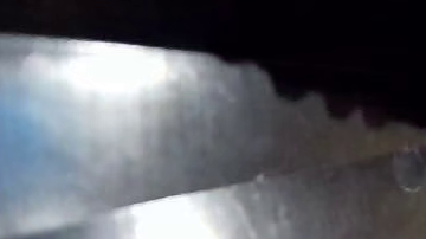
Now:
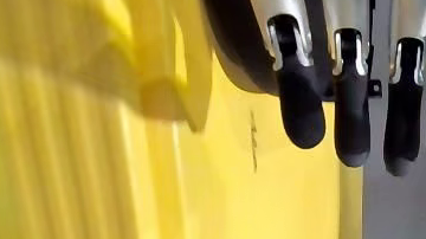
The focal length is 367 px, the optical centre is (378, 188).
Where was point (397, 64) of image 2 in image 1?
moved
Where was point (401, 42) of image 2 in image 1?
moved
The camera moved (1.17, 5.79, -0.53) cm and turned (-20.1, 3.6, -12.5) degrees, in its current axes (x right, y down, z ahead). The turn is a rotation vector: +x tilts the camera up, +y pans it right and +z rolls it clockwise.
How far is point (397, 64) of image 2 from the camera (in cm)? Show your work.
Same point in image 1: it moved, so can't triangulate
Depth ≈ 13.1 cm
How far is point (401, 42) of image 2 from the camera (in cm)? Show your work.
Same point in image 1: it moved, so can't triangulate
Depth ≈ 12.6 cm
